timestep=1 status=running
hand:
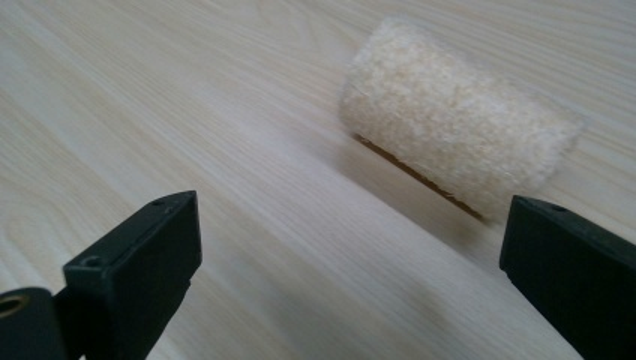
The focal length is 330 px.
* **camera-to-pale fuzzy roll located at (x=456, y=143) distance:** 112 mm
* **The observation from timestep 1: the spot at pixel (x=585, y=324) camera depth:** 66 mm
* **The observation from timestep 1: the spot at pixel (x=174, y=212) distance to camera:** 74 mm
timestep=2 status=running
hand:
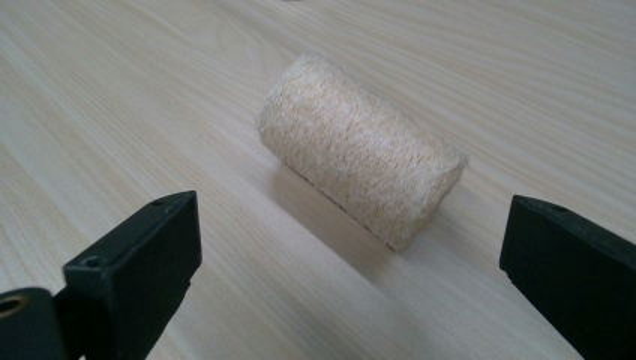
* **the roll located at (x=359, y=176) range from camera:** 121 mm
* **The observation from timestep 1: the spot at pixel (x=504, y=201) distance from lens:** 112 mm
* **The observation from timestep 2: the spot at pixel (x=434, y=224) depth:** 155 mm
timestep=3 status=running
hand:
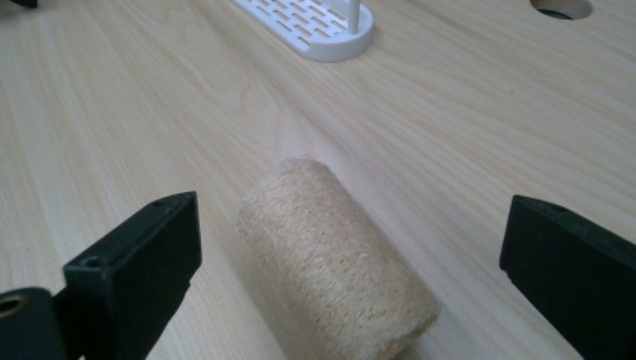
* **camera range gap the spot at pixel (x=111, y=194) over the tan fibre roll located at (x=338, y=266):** 76 mm
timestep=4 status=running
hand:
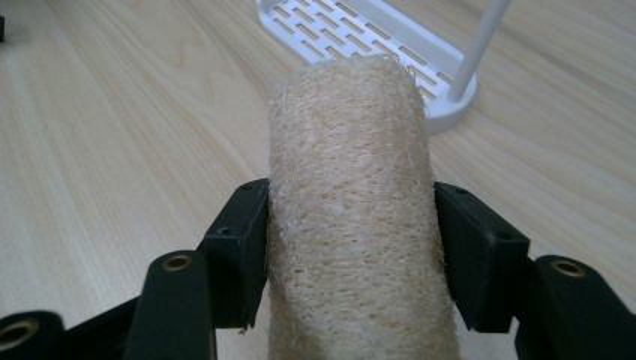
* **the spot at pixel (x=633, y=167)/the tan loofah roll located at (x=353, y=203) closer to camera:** the tan loofah roll located at (x=353, y=203)
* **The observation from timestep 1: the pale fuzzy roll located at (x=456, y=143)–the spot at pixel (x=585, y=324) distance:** 63 mm
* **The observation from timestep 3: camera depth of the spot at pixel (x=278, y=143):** 206 mm
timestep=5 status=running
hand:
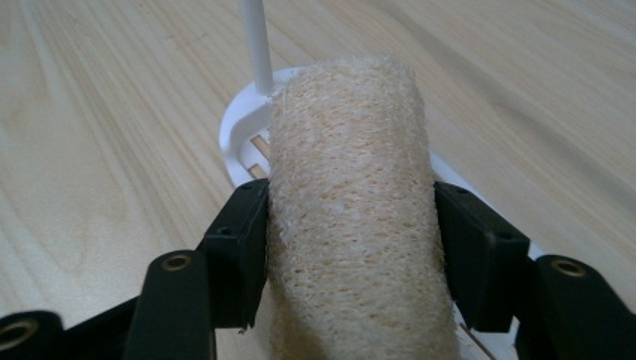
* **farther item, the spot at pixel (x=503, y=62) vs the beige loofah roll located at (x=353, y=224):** the spot at pixel (x=503, y=62)
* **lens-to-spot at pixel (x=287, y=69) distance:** 133 mm
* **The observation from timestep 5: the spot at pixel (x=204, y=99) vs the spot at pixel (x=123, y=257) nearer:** the spot at pixel (x=123, y=257)
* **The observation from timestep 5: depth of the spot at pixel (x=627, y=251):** 128 mm
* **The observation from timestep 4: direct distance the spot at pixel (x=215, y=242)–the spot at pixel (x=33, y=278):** 145 mm
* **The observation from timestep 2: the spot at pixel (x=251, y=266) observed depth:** 141 mm
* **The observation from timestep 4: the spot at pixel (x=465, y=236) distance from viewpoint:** 73 mm
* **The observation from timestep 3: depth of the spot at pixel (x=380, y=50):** 256 mm
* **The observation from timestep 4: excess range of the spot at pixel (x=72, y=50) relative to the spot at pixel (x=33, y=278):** 75 mm
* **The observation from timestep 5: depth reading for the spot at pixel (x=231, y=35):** 172 mm
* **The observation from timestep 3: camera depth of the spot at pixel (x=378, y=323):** 103 mm
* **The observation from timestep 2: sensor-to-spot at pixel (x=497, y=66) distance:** 217 mm
